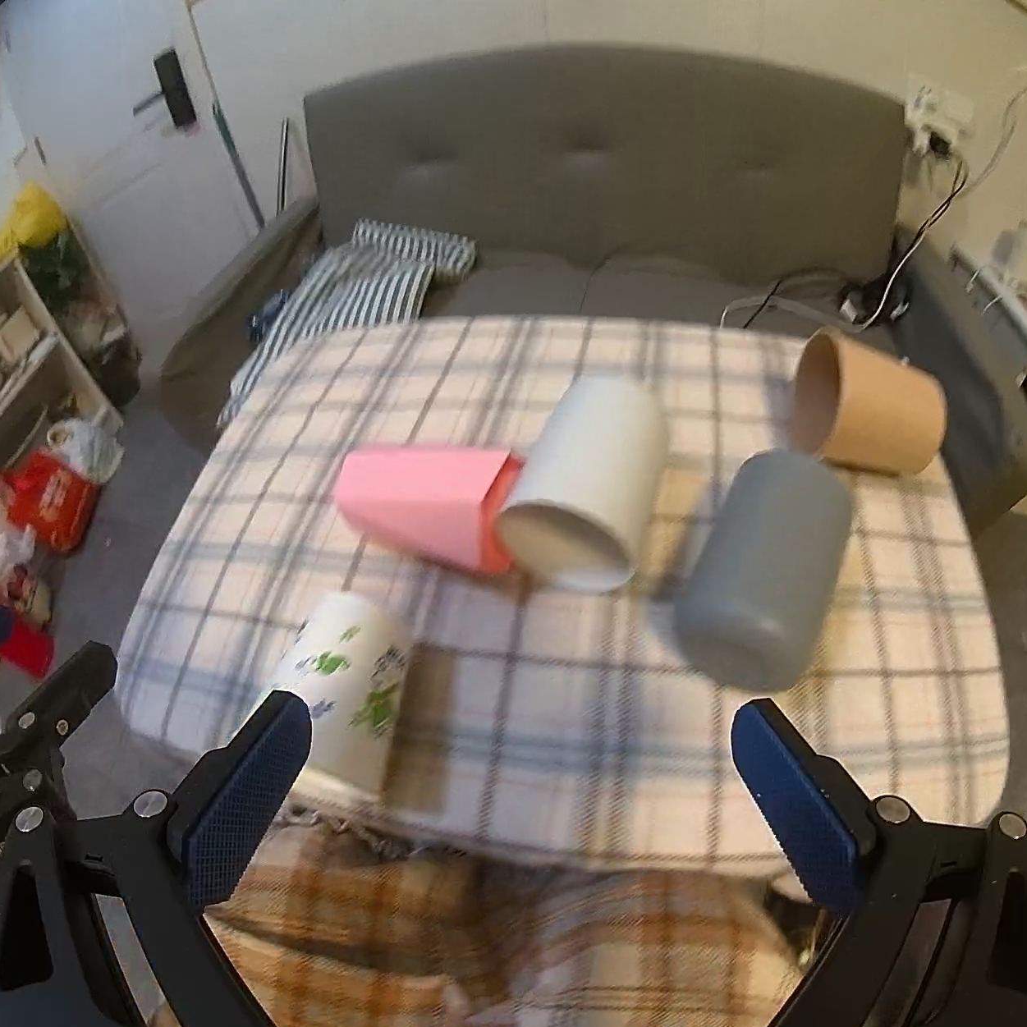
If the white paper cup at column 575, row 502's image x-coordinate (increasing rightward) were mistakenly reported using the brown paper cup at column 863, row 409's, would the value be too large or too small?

too large

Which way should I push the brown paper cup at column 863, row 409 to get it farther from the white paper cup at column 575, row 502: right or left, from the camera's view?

right

